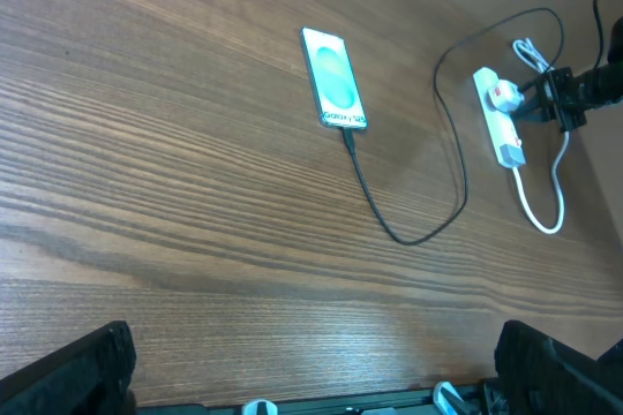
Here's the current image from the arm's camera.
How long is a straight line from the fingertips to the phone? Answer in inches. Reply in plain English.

Around 17.6 inches to the phone.

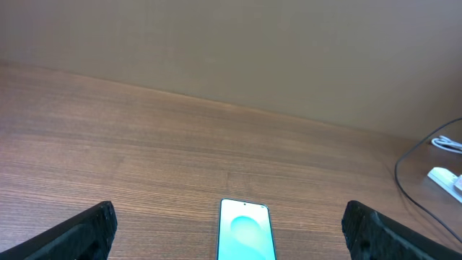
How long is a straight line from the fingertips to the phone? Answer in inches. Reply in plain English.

Around 8.2 inches to the phone.

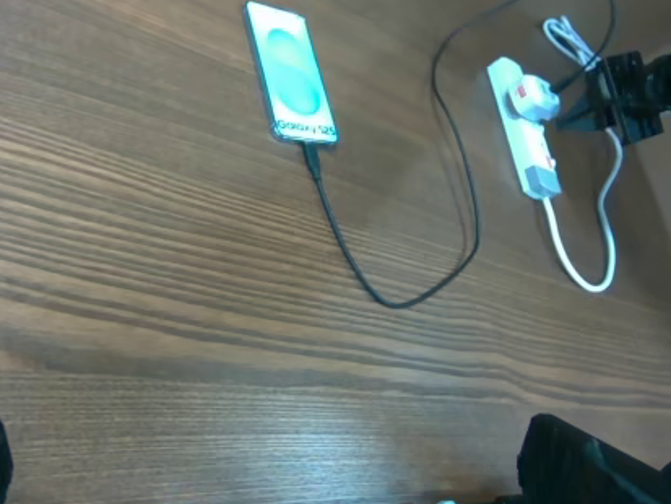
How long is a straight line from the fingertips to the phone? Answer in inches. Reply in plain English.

Around 17.6 inches to the phone.

